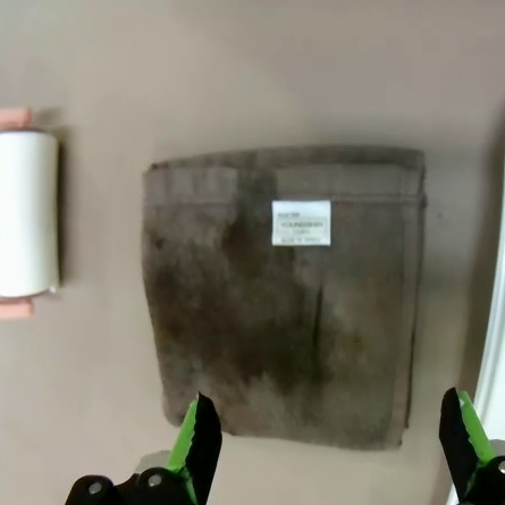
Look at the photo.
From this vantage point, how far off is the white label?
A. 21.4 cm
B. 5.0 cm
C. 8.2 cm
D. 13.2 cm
A. 21.4 cm
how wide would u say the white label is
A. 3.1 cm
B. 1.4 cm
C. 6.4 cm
A. 3.1 cm
